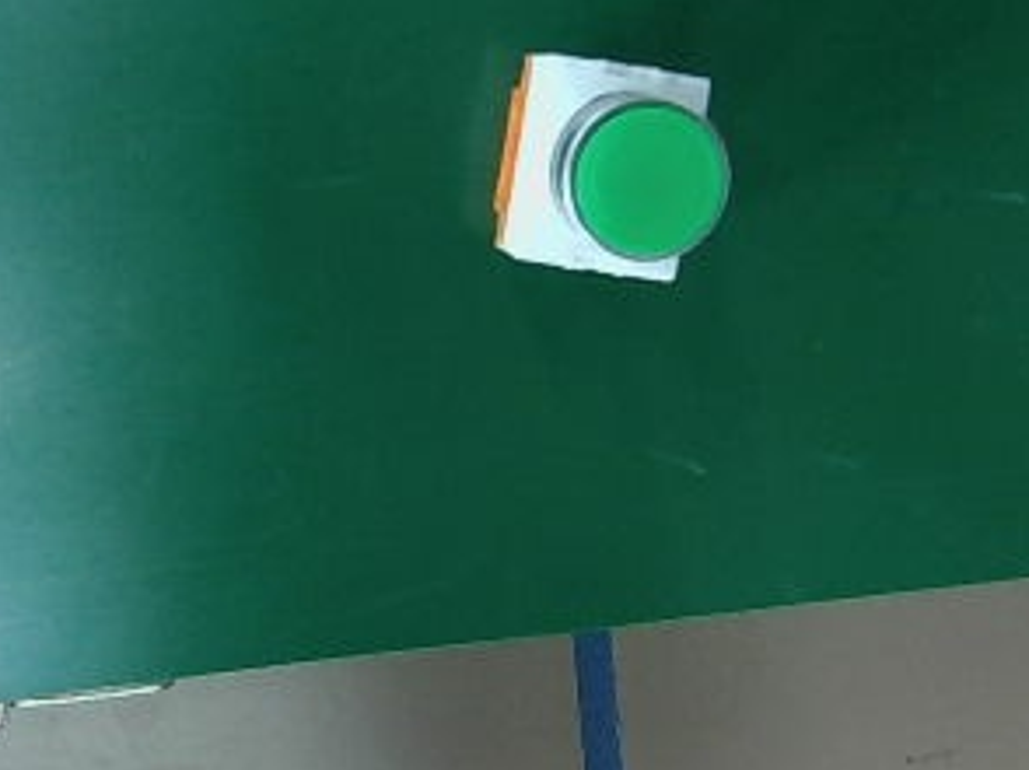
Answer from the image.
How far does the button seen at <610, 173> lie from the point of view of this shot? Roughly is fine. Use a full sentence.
The button seen at <610, 173> lies at roughly 28 cm from the camera.
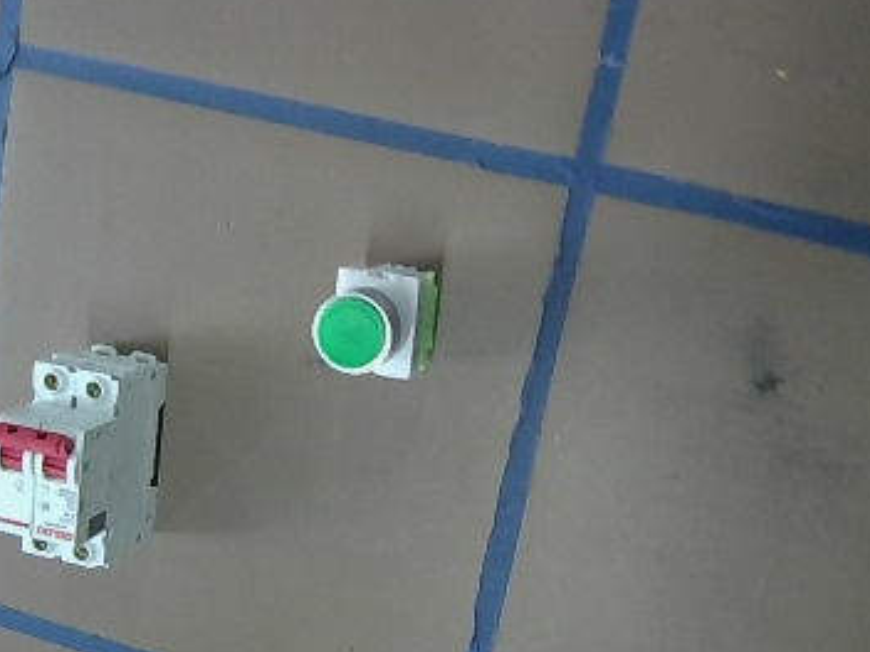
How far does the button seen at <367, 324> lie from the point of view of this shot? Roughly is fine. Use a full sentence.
The button seen at <367, 324> lies at roughly 38 cm from the camera.
